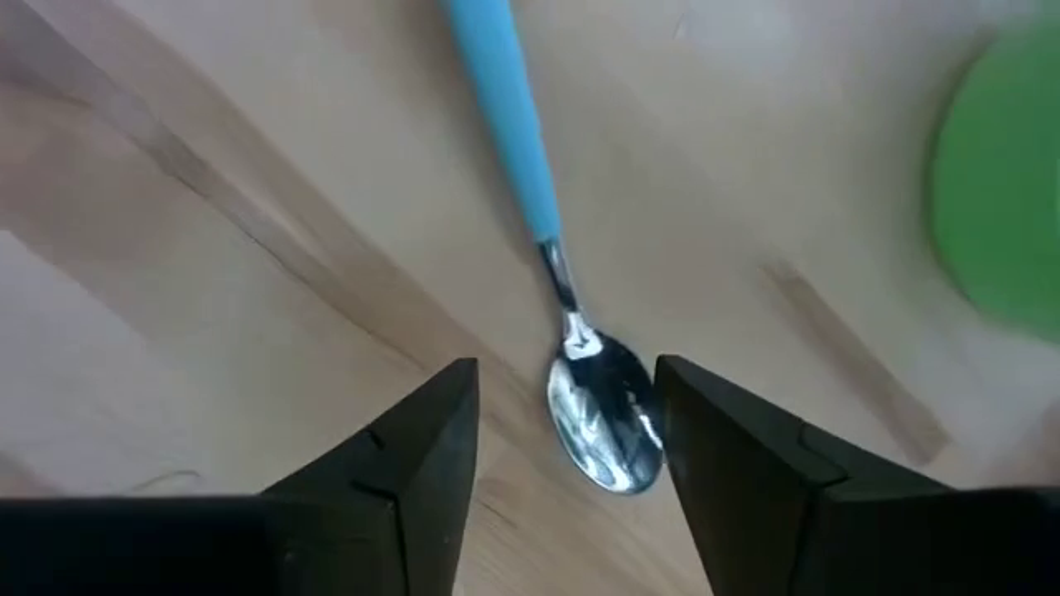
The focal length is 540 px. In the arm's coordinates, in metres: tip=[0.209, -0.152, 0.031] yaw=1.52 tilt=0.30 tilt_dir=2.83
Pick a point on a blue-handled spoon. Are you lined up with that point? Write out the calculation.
Blue-handled spoon: at (555, 290)
Where the gripper would land: (553, 352)
Offset right in the image ≈ 0.001 m
Offset up in the image ≈ 0.017 m
Image right, in the arm's axes = (cos(yaw), sin(yaw)) = (cos(1.52), sin(1.52)) = (0.051, 0.999)
Image up, in the arm's axes = (-sin(yaw), cos(yaw)) = (-0.999, 0.051)
Move = offset right · image right + offset up · image up = 0.001 · (0.051, 0.999) + 0.017 · (-0.999, 0.051) = (-0.017, 0.002) m
Goal = tip + move = (0.209, -0.152) + (-0.017, 0.002) = (0.192, -0.150) m
Length of the move = √((-0.017)² + 0.002²) = 0.017 m
Lined up (within 0.02 m)? 0.017 < 0.02, so yes
